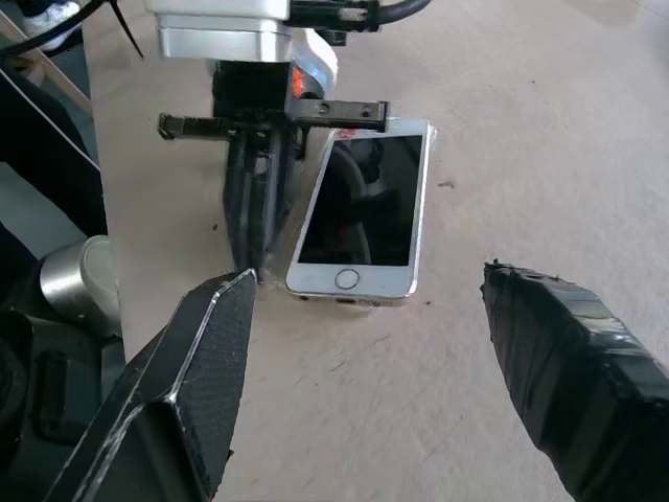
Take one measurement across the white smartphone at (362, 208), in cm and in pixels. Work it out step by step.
True span ≈ 5.6 cm
Edges: (310, 204), (422, 214)
Span in pixels = √((422 − 310)² + (214 − 204)²) = 112 px
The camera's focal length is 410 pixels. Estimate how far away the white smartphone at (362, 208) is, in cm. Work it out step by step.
Distance = focal length × true span ÷ span in pixels = 410 × 5.6 ÷ 112 = 20.5 cm
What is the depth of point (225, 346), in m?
0.08
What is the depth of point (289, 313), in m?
0.20
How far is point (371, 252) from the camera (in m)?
0.19
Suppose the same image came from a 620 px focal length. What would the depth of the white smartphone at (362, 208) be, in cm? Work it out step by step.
Distance = focal length × true span ÷ span in pixels = 620 × 5.6 ÷ 112 = 31.0 cm
